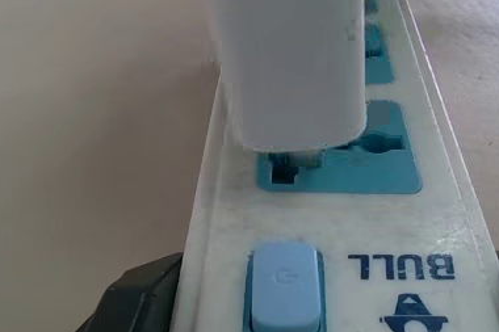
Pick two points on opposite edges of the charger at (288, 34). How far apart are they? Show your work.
Actual size ≈ 2.4 cm
Opposite edges: (212, 34), (364, 34)
Size in pixels = 364 − 212 = 152 px
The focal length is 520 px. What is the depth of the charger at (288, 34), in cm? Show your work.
Distance from the camera = focal length × actual size / size in pixels = 520 × 2.4 / 152 = 8.2 cm
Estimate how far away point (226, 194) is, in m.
0.10
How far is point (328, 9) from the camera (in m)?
0.07
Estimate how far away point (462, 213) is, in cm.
10.2
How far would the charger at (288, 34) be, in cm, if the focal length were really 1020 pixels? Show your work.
Distance from the camera = focal length × actual size / size in pixels = 1020 × 2.4 / 152 = 16.1 cm
